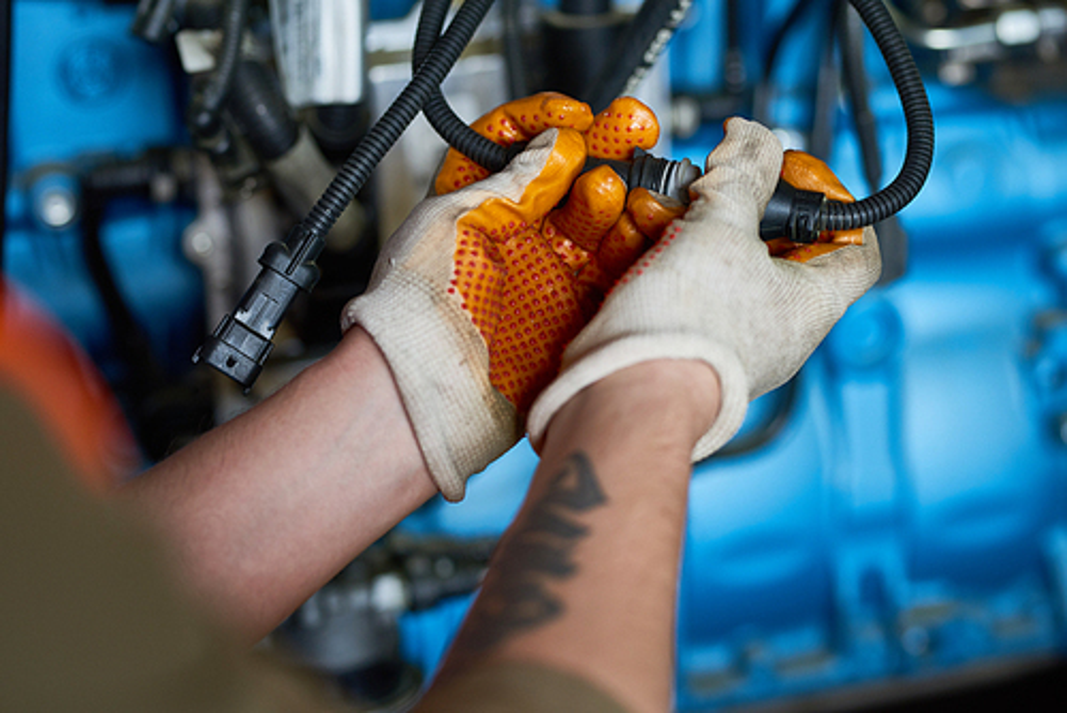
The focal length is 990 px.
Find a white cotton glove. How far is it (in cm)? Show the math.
Position in the image: (444, 323)
Edge pixels: (440, 489), (547, 131)
Span in the image = √((547 - 440)² + (489 - 131)²) = 374 px
Actual span ≈ 18.0 cm
Distance = focal length · actual span / span in the image = 990 · 18.0 / 374 = 47.6 cm
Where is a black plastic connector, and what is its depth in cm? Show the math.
Position in the image: (263, 308)
Edge pixels: (223, 372), (312, 233)
Span in the image = √((312 - 223)² + (372 - 233)²) = 165 px
Actual span ≈ 8.1 cm
Distance = focal length · actual span / span in the image = 990 · 8.1 / 165 = 48.6 cm
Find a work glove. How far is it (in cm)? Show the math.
Position in the image: (504, 274)
Edge pixels: (419, 445), (624, 99)
Span in the image = √((624 - 419)² + (445 - 99)²) = 402 px
Actual span ≈ 19.7 cm
Distance = focal length · actual span / span in the image = 990 · 19.7 / 402 = 48.5 cm
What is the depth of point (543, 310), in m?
0.50
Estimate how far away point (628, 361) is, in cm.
41.2
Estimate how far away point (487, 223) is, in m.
0.49
